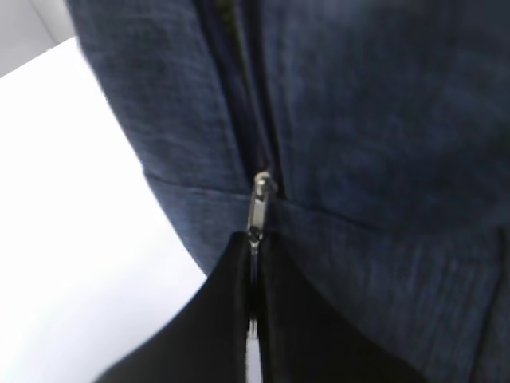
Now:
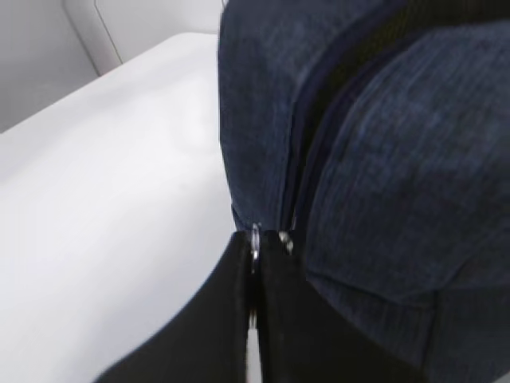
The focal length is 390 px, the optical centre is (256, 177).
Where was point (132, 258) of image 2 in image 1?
[70, 231]
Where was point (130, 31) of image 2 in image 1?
out of view
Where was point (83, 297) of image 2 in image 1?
[7, 281]
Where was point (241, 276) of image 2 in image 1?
on the gripper
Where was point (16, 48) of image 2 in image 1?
out of view
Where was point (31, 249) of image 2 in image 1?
out of view
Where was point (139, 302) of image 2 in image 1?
[73, 282]
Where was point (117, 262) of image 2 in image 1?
[51, 237]
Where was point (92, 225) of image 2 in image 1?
[28, 198]
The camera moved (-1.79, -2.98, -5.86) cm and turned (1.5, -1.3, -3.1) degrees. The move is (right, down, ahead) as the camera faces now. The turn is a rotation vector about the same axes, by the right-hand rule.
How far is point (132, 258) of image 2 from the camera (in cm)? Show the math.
In image 1: (70, 231)
Lens distortion: small
With the camera's turn undone = (70, 231) rotated by (-1.5, 1.3, 3.1) degrees = (77, 231)
Disparity in x = 77 - 132 = -55 px
Pixels from centre = 77 - 256 = -179 px
Depth = (focal length × move right - pixels from centre × move ahead) / disparity = (390 × (-1.79) - (-179) × (-5.86)) / (-55) = (-698.1 - 1048.94) / (-55) = -1747.04 / (-55) = 31.8 cm
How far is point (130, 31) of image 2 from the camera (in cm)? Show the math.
In image 1: out of view, so can't triangulate
Depth ≈ 85.2 cm
